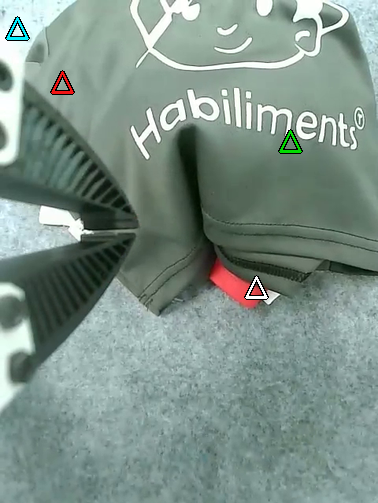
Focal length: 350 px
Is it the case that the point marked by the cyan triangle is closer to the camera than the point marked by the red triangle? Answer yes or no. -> No.
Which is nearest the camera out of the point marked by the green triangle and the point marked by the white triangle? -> Of the point marked by the green triangle and the point marked by the white triangle, the shallower in depth is the point marked by the green triangle.
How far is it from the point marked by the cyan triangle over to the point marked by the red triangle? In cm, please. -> The estimated distance from the point marked by the red triangle to the point marked by the cyan triangle is 10.9 centimetres.
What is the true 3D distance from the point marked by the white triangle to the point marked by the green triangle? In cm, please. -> In the real scene, the point marked by the white triangle and the point marked by the green triangle are separated by 9.2 centimetres, point to point.
